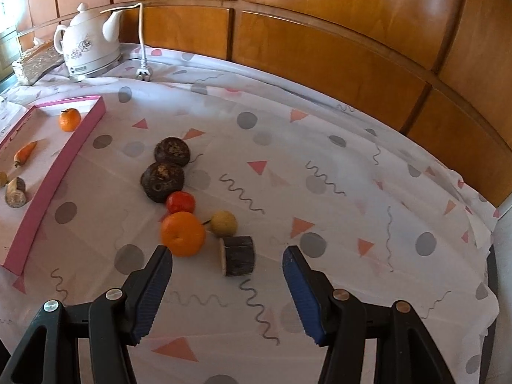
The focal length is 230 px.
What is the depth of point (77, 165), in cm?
26.4
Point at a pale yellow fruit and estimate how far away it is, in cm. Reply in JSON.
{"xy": [224, 224], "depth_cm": 21.8}
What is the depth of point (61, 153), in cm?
23.7
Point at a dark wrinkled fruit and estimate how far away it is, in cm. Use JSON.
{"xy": [162, 178], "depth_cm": 23.7}
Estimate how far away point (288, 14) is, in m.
0.313
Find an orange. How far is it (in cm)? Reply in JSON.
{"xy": [183, 231], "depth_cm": 19.4}
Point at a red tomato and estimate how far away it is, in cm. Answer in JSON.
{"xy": [179, 201], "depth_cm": 22.4}
